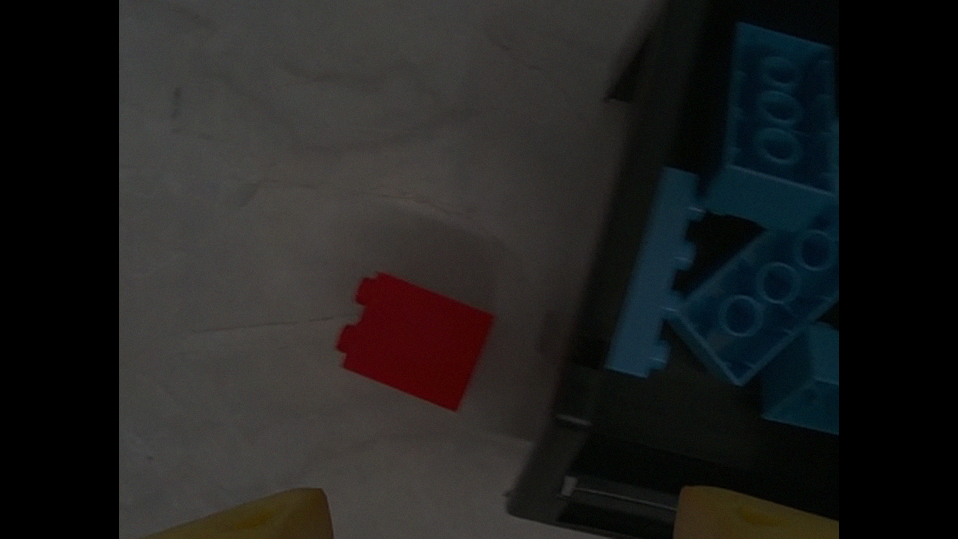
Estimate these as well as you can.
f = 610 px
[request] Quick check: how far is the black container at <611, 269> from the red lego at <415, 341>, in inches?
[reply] 2.8
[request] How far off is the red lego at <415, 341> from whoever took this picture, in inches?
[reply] 7.2
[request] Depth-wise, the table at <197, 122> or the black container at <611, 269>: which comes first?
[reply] black container
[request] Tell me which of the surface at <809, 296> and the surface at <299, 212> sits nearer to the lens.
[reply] surface at <809, 296>
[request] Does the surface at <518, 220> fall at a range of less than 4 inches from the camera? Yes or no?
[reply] no
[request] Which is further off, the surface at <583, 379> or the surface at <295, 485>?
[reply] surface at <295, 485>
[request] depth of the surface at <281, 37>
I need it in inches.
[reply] 8.6
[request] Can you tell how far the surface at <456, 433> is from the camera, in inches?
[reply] 8.3
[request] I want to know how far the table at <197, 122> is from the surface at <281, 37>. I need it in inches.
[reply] 1.7
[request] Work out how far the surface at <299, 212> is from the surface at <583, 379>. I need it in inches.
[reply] 5.0
